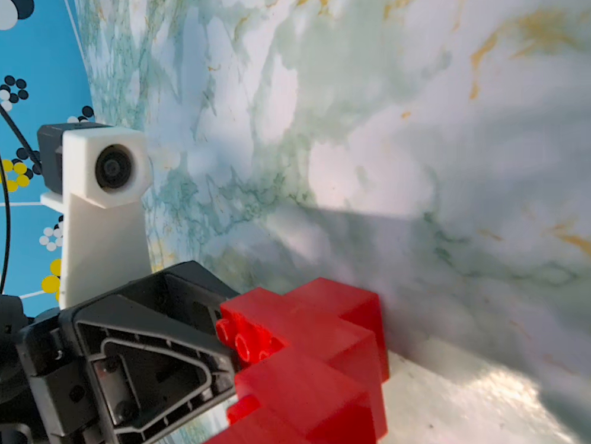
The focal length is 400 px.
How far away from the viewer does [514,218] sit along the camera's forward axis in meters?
0.097

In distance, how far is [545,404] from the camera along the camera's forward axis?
97mm

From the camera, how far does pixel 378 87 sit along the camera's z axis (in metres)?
0.124

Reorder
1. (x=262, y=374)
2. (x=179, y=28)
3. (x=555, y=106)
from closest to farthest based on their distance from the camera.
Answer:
(x=555, y=106) < (x=262, y=374) < (x=179, y=28)

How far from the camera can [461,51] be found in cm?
10.2

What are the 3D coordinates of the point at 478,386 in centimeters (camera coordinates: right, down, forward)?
(4.9, 4.2, 11.1)

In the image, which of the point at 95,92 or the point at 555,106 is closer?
the point at 555,106

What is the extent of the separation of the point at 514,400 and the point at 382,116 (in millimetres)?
80

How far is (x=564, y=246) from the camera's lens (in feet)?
0.295

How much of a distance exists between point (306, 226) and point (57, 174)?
0.408 ft

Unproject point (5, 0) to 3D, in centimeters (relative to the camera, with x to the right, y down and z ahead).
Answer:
(-43.4, -30.7, 57.0)

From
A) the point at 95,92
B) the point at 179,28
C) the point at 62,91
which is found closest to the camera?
the point at 179,28

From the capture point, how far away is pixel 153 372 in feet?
0.567

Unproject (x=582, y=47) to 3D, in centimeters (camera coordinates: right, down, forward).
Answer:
(5.4, -3.1, 8.3)

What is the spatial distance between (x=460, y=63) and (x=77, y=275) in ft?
0.591

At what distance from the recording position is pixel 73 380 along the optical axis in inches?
6.54

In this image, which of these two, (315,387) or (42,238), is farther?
(42,238)

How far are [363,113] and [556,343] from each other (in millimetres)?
77

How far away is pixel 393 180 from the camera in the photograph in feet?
0.408

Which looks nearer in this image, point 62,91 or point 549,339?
point 549,339

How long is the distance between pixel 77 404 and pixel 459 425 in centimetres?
15.4

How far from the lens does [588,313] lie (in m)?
0.088

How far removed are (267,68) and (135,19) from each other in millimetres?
204
